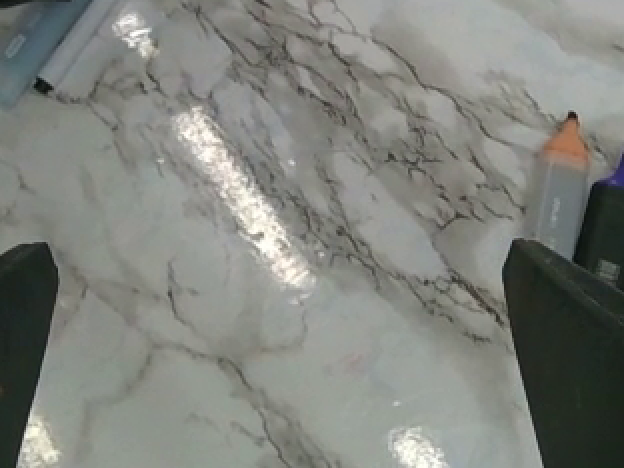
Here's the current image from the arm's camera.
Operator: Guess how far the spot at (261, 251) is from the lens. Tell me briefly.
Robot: 36.0 cm or so.
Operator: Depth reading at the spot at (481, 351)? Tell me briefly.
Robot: About 35.1 cm from the camera.
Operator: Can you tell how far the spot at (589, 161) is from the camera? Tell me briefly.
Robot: Estimated at 37.3 cm.
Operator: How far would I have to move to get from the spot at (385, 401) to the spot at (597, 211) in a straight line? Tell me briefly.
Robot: Looks like 12.7 cm.
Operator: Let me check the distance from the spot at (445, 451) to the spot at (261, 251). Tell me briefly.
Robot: approx 11.7 cm
